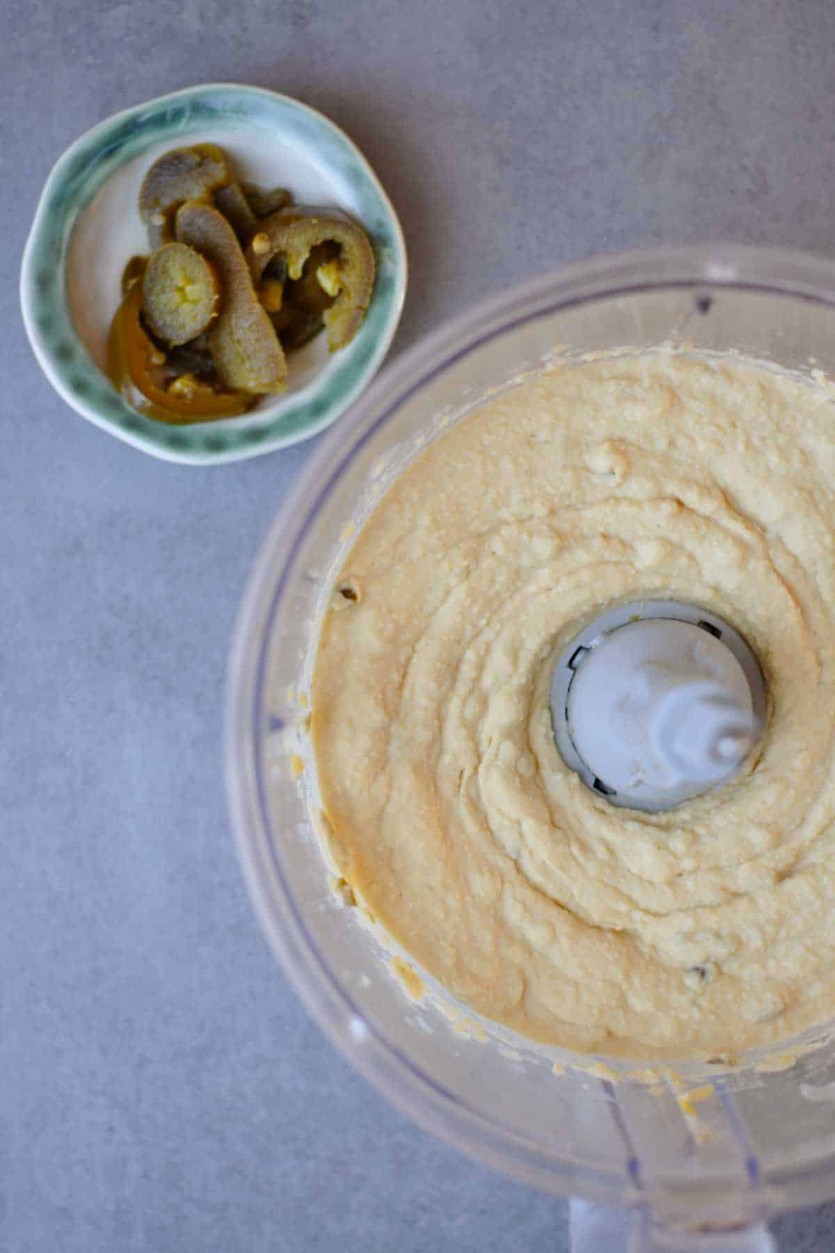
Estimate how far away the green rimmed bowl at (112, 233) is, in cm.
56.6
